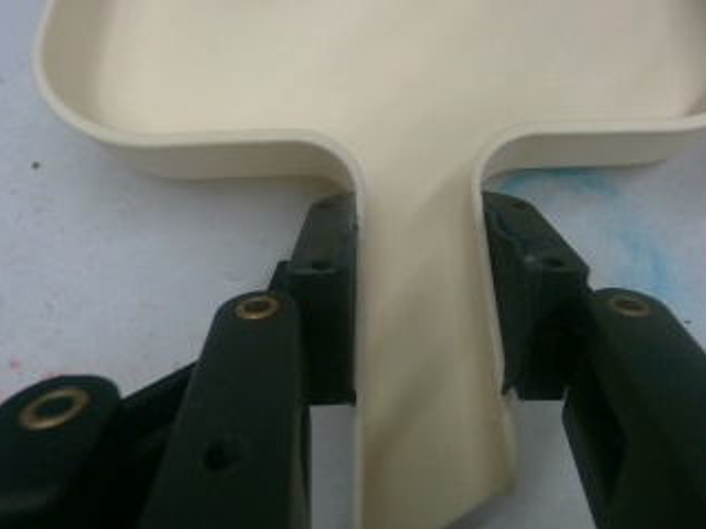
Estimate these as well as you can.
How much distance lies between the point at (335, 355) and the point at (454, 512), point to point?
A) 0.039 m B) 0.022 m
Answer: A
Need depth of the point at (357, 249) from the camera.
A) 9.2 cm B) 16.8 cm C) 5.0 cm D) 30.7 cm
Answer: A
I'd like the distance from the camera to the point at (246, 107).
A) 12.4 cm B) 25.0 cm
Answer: A
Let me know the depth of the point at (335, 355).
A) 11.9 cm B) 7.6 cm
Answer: B
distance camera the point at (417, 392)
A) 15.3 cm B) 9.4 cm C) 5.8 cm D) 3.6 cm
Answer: B
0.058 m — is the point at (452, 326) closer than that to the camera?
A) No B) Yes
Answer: A
